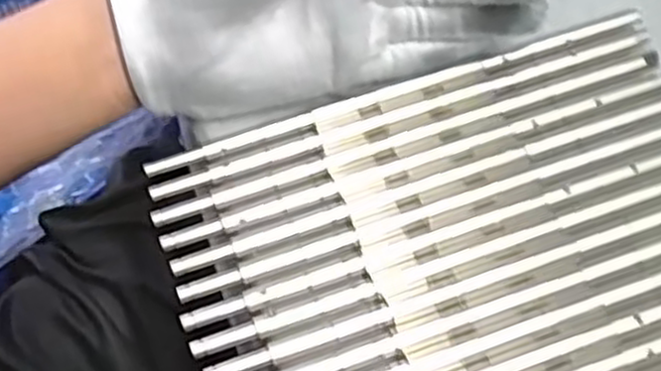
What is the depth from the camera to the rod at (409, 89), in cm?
30.3
